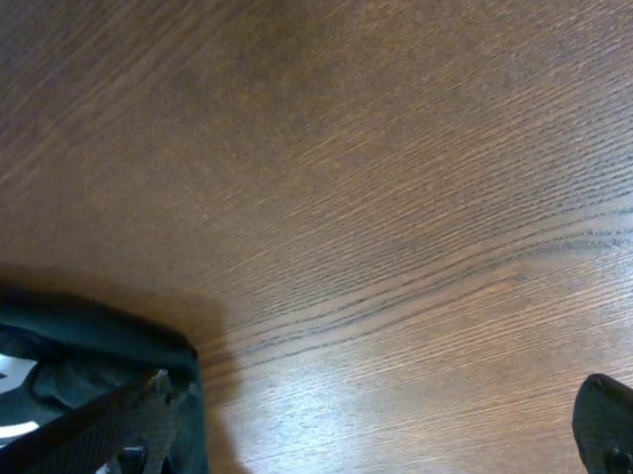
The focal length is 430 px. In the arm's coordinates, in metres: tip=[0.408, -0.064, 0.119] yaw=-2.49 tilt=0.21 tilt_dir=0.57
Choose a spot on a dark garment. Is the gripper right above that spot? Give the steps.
Dark garment: at (89, 345)
Going straight down, the gripper lands at: (430, 204)
Error right in the image ≈ -0.220 m
Error up in the image ≈ -0.113 m
Image right, in the arm's axes = (cos(yaw), sin(yaw)) = (cos(-2.49), sin(-2.49)) = (-0.795, -0.606)
Image up, in the arm's axes = (-sin(yaw), cos(yaw)) = (0.606, -0.795)
Move = error right · image right + error up · image up = -0.220 · (-0.795, -0.606) + (-0.113) · (0.606, -0.795) = (0.106, 0.223) m
Goal = tip + move = (0.408, -0.064) + (0.106, 0.223) = (0.514, 0.159) m
Distance to move = √(0.106² + 0.223²) = 0.247 m
Lined up (within 0.02 m)? 0.247 ≥ 0.02, so no
